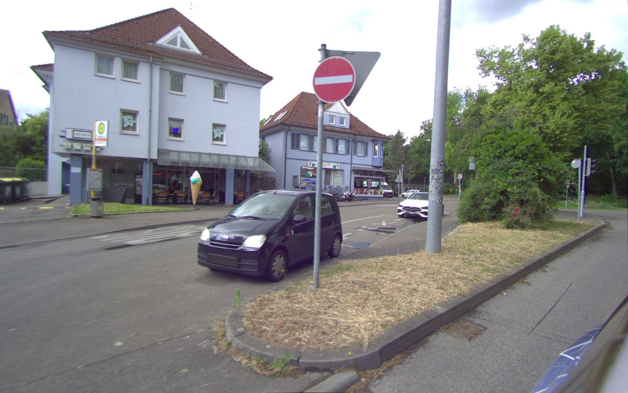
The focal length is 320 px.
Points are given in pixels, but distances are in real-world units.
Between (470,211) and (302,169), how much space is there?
1027 inches

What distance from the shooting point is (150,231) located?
10.8 m

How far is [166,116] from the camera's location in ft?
67.6

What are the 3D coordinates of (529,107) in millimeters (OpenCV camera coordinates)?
(12655, -4726, 18733)

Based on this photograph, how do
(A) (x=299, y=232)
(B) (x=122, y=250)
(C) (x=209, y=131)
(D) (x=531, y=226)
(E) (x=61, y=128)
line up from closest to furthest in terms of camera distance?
(A) (x=299, y=232) < (B) (x=122, y=250) < (D) (x=531, y=226) < (E) (x=61, y=128) < (C) (x=209, y=131)

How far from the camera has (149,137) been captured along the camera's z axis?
19.5 meters

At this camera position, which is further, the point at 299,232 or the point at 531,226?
the point at 531,226

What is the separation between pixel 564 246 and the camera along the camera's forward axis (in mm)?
8226

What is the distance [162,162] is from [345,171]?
2113 cm

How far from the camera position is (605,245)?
9.25m

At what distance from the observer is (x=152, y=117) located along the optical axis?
1955 cm

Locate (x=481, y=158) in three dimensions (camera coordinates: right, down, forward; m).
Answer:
(7.08, -1.35, 13.41)

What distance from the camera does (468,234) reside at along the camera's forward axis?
9.47 m

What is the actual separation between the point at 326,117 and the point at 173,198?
20.7m

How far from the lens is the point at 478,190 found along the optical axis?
1260 centimetres

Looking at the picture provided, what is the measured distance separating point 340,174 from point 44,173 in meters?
27.3

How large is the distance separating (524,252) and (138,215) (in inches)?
525

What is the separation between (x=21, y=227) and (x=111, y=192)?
28.2 ft

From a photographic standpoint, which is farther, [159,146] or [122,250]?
[159,146]

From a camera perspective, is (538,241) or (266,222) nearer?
(266,222)

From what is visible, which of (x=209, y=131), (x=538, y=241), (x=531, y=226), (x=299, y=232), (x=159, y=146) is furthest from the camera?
(x=209, y=131)

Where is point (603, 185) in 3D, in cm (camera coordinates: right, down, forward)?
(5671, -134, 6260)

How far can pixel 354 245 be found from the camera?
897 centimetres
